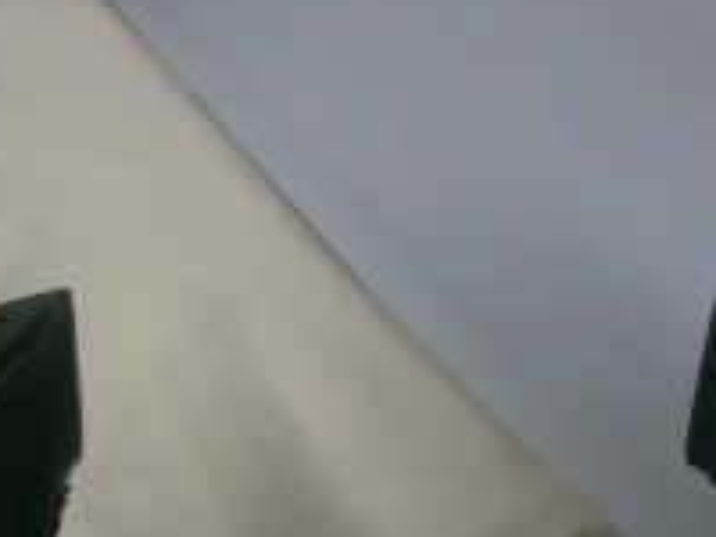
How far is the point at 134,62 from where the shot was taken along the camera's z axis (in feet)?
0.762

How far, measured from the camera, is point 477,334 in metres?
0.168

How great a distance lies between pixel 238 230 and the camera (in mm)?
190

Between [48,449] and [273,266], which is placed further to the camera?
[273,266]

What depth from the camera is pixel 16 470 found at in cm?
7.5

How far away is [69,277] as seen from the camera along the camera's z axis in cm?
18.5

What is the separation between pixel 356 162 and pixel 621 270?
0.069 metres

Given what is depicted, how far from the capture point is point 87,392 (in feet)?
0.544

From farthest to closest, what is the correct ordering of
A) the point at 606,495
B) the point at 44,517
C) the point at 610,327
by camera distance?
the point at 610,327
the point at 606,495
the point at 44,517

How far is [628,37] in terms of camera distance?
22.0 cm

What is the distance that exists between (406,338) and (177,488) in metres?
0.057

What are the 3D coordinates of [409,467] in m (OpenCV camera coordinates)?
(0.010, 0.039, 0.151)

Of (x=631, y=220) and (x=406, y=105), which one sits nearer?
(x=631, y=220)

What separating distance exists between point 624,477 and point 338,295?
0.070 m

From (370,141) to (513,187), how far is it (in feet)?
0.128

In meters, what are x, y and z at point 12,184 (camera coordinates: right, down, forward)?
(-0.094, -0.023, 0.206)

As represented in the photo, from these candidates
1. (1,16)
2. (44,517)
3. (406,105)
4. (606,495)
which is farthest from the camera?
(1,16)

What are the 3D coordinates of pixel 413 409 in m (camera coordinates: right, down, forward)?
(0.011, 0.029, 0.158)

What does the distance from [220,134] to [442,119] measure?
5.9cm

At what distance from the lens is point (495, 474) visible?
0.488ft

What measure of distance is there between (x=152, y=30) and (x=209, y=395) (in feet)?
0.433

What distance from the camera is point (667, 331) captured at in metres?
0.165

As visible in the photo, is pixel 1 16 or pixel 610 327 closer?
pixel 610 327
